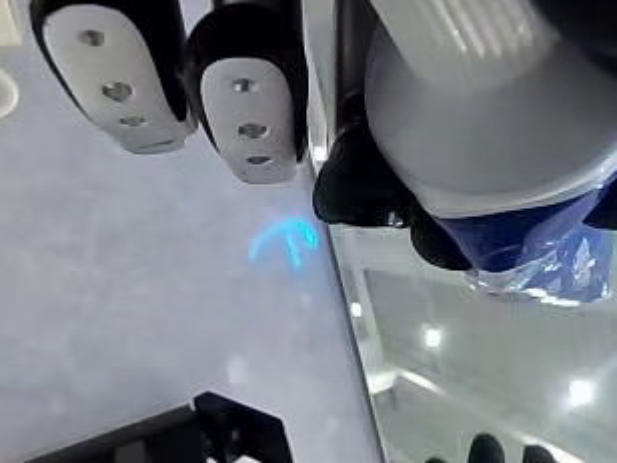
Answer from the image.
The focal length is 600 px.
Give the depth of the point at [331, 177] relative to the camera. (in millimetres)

About 117 mm.

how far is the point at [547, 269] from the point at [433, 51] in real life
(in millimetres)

About 59 mm.

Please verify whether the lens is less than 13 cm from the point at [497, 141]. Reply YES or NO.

YES.

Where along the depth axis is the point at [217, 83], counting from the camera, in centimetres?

About 10.0 cm.

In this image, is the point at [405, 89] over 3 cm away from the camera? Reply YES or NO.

YES.

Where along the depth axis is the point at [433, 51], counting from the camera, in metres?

About 0.071 m.

